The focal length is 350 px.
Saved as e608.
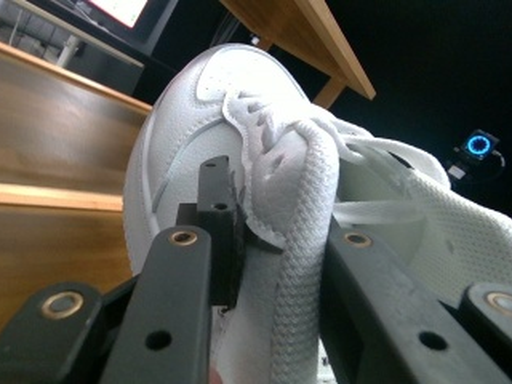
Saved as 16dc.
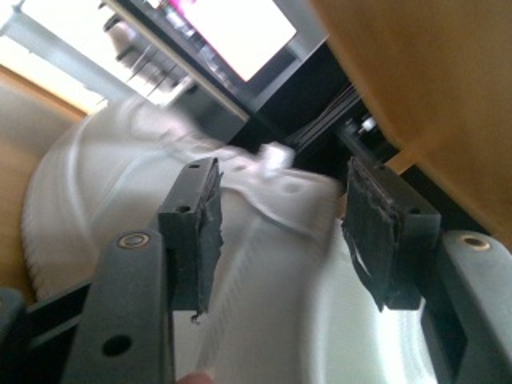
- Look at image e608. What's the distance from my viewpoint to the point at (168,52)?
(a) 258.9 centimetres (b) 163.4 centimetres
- (b) 163.4 centimetres
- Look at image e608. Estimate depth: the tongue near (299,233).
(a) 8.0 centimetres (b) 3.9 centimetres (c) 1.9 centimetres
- (a) 8.0 centimetres
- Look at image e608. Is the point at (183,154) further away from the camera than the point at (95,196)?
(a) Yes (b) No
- (b) No
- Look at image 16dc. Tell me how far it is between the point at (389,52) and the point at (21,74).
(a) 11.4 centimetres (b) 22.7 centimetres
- (b) 22.7 centimetres
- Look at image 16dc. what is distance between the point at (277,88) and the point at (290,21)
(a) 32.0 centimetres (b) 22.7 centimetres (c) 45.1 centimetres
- (a) 32.0 centimetres
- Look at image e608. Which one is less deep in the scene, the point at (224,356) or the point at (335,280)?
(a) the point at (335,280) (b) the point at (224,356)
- (a) the point at (335,280)
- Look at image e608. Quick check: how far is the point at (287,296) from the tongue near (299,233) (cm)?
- 1.4 centimetres
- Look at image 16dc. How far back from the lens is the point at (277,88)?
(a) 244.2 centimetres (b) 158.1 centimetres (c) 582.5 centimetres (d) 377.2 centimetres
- (b) 158.1 centimetres
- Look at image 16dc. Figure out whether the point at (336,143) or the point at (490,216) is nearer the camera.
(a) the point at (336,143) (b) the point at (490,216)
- (b) the point at (490,216)
